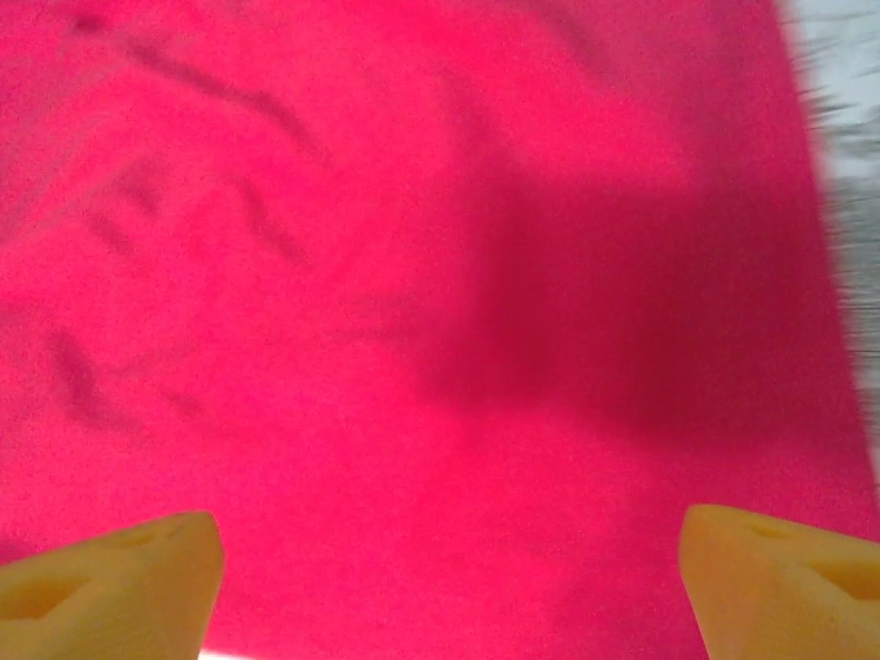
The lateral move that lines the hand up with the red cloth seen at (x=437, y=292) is 0.3 cm to the left.
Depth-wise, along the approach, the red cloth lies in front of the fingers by 15.3 cm.
